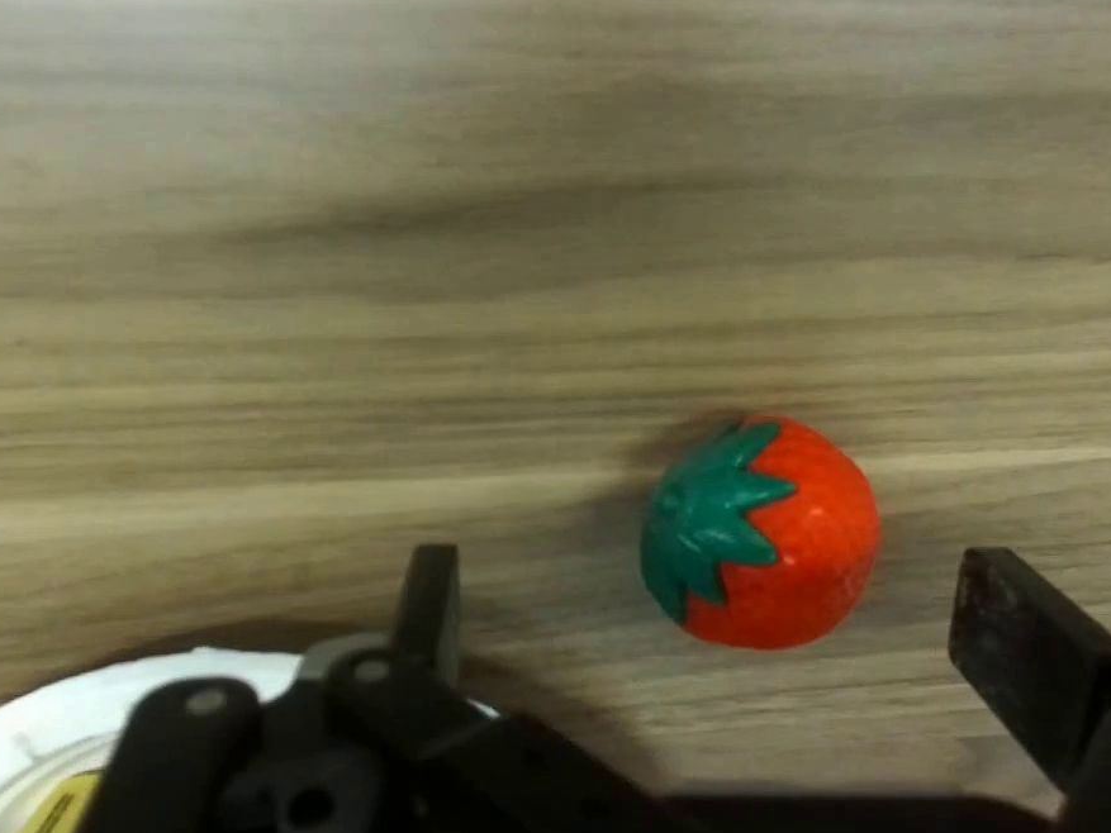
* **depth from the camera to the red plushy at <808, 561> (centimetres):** 16.3
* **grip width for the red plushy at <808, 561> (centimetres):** 4.4
